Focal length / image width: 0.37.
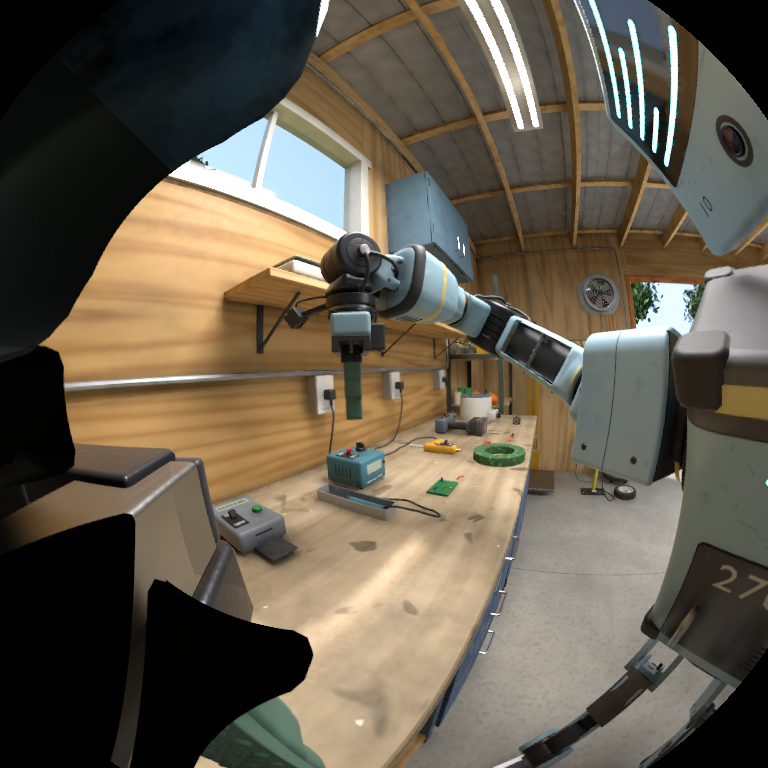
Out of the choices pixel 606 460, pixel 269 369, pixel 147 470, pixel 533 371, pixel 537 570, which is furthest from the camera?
pixel 537 570

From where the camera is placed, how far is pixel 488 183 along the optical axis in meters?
1.886

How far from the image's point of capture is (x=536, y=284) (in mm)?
2705

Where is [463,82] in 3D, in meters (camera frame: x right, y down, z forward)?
(0.417, -1.581, 0.812)

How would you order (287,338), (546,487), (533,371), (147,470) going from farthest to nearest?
(546,487) > (287,338) > (533,371) > (147,470)

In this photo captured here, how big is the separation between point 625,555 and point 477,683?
1.282 m

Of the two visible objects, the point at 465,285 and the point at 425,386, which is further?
the point at 465,285

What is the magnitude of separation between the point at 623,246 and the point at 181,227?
3.734 m

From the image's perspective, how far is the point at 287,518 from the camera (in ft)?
1.819

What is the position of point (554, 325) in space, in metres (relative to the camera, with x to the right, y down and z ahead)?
(1.867, -0.641, 2.642)

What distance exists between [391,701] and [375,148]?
1.991 meters

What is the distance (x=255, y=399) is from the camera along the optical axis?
2.347 feet

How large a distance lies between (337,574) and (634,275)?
11.786 feet

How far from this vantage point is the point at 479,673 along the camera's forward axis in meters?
0.644

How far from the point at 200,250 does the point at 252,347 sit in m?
0.303

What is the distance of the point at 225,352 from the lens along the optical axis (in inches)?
24.98

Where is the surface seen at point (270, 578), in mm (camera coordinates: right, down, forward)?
(-181, 310, 348)

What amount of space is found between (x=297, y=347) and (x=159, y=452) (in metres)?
0.871

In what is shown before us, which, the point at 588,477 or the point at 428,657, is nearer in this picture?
the point at 428,657

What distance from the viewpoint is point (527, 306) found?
2.789 meters

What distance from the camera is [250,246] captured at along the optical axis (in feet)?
2.204

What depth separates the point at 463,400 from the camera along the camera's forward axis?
164.0 centimetres

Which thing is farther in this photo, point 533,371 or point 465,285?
point 465,285
